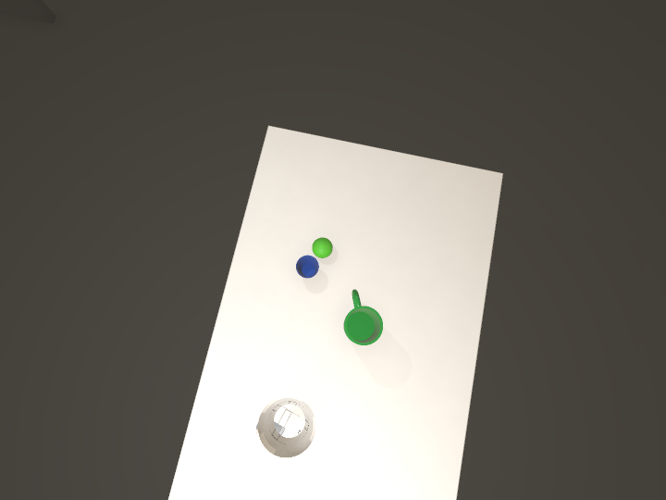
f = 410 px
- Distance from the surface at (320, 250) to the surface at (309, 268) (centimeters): 5.3
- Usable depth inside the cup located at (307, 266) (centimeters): 4.4
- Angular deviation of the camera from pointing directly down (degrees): 11
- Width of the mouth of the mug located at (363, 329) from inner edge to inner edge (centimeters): 6.2
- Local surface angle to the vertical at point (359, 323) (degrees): 90
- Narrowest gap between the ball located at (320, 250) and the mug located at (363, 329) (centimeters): 8.9
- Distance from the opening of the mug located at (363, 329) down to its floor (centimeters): 8.9
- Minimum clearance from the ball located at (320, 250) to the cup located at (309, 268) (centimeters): 1.1
